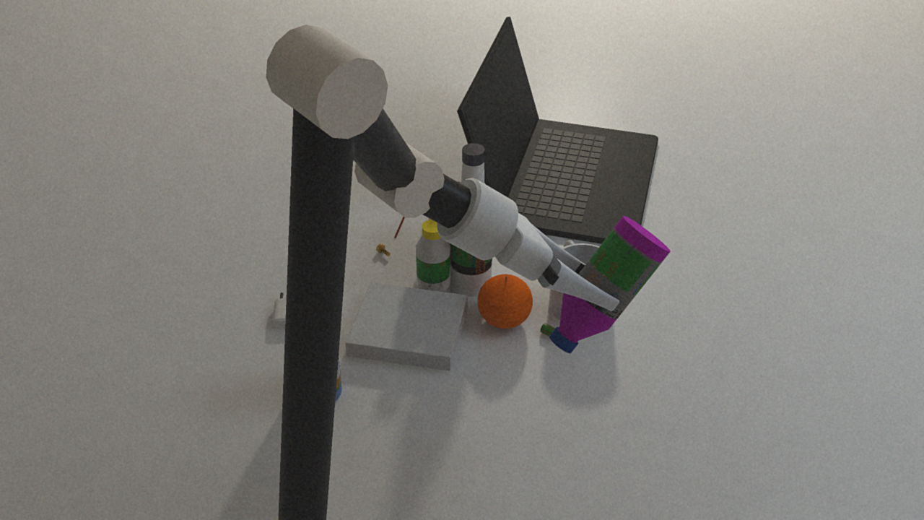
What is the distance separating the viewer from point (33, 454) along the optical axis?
119.1 centimetres

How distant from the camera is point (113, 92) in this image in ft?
6.176

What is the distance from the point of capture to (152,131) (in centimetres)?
177.3

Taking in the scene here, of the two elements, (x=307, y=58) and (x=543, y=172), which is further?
(x=543, y=172)

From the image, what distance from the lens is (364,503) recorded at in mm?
1138

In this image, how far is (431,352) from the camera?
1.298 meters

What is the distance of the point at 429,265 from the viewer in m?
1.376

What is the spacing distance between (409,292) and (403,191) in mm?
509

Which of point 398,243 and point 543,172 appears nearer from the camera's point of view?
point 398,243

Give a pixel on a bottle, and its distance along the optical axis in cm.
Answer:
(432,259), 136.9 cm

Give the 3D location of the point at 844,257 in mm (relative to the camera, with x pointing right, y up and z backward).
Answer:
(584, 4, -1505)

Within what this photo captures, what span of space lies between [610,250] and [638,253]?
3.0cm

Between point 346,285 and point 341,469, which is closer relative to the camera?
point 341,469

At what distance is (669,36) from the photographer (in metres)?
2.090

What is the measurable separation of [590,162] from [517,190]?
0.153 m

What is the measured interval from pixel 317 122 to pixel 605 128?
46.49 inches

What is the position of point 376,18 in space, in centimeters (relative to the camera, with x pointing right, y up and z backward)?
(-18.6, 52.5, -214.6)

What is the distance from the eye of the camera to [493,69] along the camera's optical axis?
158.4 cm
